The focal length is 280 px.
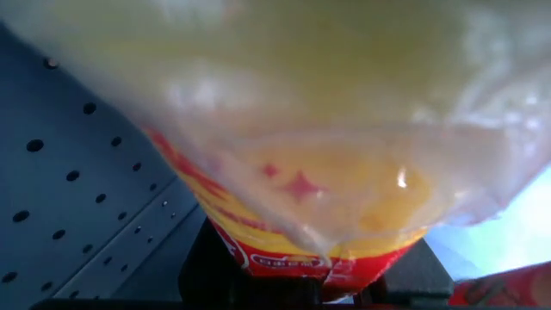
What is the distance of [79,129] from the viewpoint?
0.395ft

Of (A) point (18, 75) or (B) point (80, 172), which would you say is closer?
(A) point (18, 75)

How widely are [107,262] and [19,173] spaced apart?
0.306 feet

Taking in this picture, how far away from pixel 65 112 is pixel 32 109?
1.1 cm

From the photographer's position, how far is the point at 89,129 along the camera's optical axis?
12.4cm

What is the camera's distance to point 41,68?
0.322 ft

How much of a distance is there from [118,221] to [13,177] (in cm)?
6.9

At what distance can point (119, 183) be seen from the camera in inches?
6.09

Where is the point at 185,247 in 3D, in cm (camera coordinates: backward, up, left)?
(-22.7, -7.2, 7.2)

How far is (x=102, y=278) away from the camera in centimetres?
18.3

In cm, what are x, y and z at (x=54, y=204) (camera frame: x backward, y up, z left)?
(-12.8, -2.1, 10.1)

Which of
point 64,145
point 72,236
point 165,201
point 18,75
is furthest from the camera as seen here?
point 165,201

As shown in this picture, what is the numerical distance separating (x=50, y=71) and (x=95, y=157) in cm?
4.5

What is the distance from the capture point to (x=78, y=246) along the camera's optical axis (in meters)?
0.15

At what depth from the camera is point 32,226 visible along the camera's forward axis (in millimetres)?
124

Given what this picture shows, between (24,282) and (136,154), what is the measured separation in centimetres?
7.9

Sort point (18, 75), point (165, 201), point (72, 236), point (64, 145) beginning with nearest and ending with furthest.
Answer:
1. point (18, 75)
2. point (64, 145)
3. point (72, 236)
4. point (165, 201)

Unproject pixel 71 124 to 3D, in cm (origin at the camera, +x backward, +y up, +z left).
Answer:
(-11.6, 1.4, 8.5)

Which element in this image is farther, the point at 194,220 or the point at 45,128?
the point at 194,220

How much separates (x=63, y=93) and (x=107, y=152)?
1.50 inches

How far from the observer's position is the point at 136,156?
0.510ft

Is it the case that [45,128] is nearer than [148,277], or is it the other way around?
[45,128]

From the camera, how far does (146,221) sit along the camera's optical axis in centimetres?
19.3
